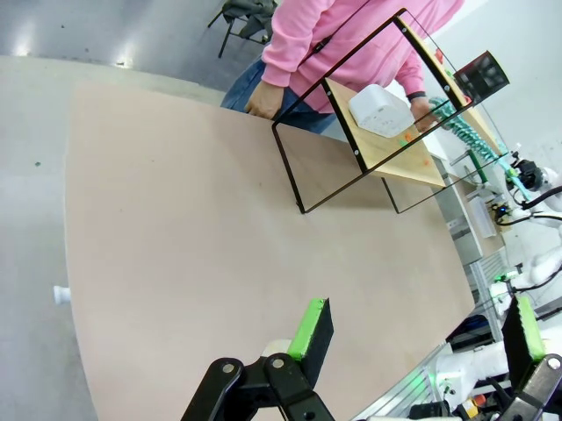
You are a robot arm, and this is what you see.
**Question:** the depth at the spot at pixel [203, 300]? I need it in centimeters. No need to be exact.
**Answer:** Maybe 45 cm.

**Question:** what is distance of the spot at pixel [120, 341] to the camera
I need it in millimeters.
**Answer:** 317 mm, roughly.

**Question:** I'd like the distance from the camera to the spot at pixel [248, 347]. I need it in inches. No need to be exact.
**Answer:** Its depth is about 19 in.

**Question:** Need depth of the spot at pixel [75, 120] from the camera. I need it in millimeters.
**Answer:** 391 mm, roughly.

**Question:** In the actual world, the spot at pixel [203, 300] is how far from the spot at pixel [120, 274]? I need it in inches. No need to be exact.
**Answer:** approx 5 in

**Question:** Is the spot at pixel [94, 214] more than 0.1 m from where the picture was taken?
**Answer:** Yes.

